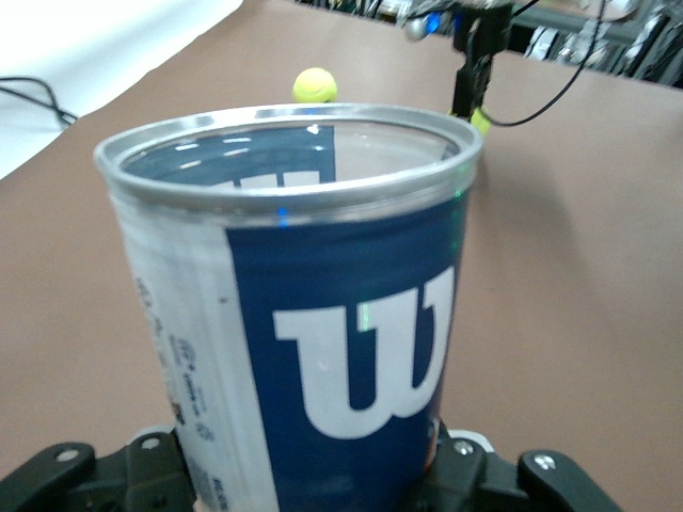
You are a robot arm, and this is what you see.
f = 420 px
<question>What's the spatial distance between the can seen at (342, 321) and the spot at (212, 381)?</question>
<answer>2.6 centimetres</answer>
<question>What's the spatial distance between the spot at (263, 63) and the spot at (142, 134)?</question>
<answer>76.2 centimetres</answer>
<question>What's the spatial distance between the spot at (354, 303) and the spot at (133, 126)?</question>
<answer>61.3 centimetres</answer>
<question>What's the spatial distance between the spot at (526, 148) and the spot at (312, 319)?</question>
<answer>72.8 centimetres</answer>
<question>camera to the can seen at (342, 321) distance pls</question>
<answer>6.6 centimetres</answer>
